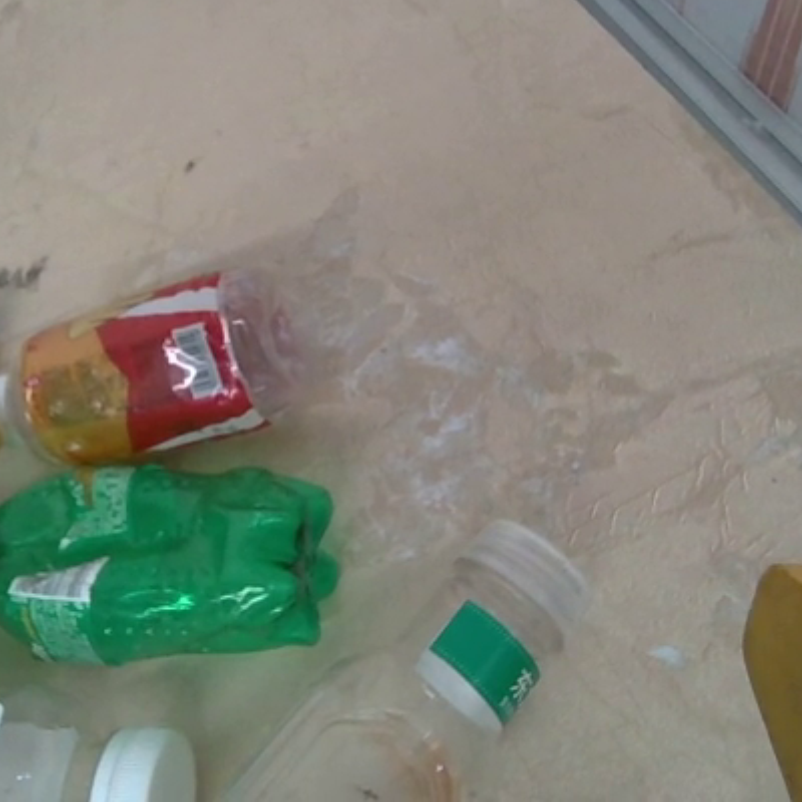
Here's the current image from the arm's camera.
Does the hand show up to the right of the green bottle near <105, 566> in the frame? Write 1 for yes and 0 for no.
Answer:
1
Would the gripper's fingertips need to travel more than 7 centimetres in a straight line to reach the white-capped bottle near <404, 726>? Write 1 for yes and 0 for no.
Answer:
1
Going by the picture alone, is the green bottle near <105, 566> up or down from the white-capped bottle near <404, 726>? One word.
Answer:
Up.
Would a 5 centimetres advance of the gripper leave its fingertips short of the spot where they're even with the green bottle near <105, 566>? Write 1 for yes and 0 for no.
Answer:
1
